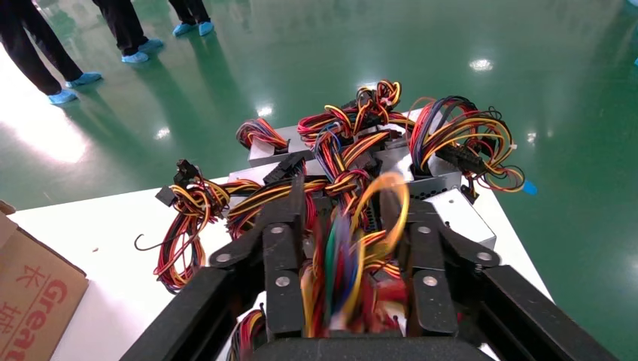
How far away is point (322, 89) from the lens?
2175mm

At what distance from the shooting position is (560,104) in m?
1.639

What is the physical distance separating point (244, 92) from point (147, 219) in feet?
6.165

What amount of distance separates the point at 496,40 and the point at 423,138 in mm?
2295

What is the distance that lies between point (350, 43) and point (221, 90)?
3.442 feet

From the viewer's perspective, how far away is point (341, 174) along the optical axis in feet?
1.110

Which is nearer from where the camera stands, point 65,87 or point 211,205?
point 211,205

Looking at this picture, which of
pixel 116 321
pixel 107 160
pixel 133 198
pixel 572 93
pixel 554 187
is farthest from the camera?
pixel 107 160

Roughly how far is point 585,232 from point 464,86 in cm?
104.1

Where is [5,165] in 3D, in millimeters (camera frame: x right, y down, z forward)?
(-2146, -129, 2210)

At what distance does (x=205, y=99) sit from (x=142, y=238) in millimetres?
1992

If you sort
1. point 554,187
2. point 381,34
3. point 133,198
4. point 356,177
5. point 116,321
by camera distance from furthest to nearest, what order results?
point 381,34 > point 554,187 > point 133,198 > point 116,321 > point 356,177

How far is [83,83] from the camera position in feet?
9.534

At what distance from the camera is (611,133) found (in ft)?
4.771

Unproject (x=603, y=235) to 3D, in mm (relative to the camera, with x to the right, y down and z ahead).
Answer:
(984, 180, 1134)

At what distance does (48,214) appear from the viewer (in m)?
0.669

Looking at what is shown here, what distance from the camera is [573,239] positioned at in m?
1.144

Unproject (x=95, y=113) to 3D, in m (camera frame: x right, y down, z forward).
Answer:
(-1.748, -0.548, 2.510)

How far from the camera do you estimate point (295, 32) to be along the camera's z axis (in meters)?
2.868

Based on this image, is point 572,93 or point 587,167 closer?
point 587,167

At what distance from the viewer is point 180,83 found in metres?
2.611

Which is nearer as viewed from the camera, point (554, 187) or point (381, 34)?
point (554, 187)

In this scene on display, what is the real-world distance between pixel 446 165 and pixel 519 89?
5.812 feet
